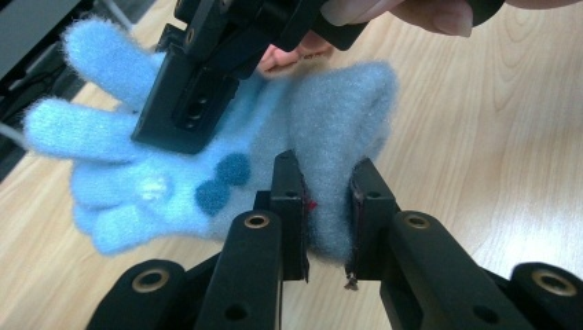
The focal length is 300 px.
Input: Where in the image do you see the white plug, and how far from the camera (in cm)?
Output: No white plug in view, so I can't say.
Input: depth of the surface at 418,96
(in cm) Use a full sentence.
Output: Along the camera's viewing axis, the surface at 418,96 is 25.5 cm out.
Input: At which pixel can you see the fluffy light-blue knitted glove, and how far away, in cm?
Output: 206,171, 11.9 cm
